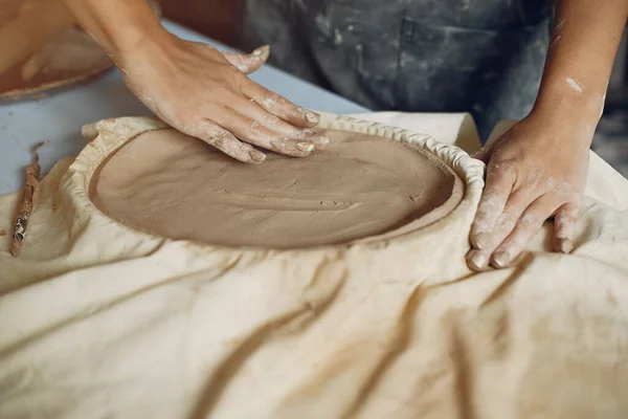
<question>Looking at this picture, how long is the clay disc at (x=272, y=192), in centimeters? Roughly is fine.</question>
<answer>30 cm</answer>
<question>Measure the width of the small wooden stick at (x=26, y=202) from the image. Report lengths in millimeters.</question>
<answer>12 mm</answer>
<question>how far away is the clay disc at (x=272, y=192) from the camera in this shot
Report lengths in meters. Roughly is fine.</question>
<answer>0.74 m</answer>
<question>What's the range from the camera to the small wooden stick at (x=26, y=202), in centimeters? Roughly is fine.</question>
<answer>81 cm</answer>
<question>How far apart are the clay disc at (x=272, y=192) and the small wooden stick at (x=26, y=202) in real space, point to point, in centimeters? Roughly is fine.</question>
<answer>23 cm</answer>
